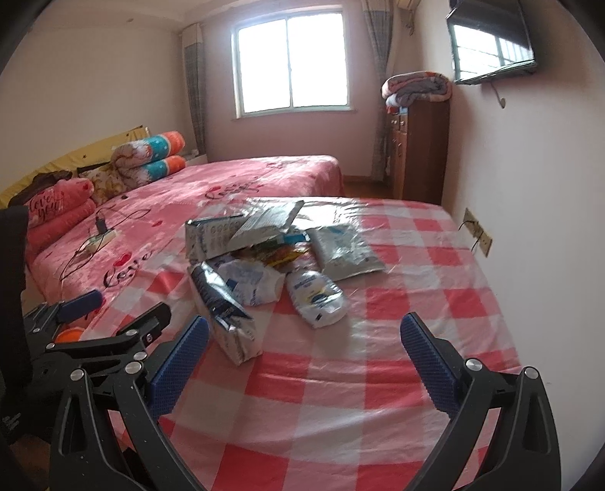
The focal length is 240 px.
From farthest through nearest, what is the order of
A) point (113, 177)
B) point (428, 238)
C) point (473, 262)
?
point (113, 177)
point (428, 238)
point (473, 262)

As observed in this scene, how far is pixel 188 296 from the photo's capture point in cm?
30.7

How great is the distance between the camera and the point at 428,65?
1384 mm

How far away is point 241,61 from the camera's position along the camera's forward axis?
7.386 feet

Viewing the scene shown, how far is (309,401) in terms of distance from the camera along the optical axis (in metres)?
0.178

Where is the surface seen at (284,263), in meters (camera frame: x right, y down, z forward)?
(-0.026, 0.026, 0.335)

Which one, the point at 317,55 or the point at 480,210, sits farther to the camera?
the point at 317,55

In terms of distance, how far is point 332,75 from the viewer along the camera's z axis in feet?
7.002

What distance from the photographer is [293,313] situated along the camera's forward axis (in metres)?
0.273

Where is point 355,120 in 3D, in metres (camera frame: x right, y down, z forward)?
(0.569, -1.360, 2.277)

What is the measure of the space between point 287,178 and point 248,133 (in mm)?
1935

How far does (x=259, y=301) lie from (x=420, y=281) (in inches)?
8.59

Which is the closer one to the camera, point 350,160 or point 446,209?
point 446,209

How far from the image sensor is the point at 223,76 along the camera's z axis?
2.303 meters

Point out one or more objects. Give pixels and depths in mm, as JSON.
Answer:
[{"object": "white pouch", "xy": [314, 296], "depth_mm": 277}, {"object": "plastic packet", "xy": [345, 252], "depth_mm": 345}, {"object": "socket", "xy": [479, 234], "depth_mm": 872}]

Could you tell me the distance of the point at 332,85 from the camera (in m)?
2.208

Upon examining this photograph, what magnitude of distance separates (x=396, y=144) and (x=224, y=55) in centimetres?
237.4

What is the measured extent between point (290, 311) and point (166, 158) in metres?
2.163
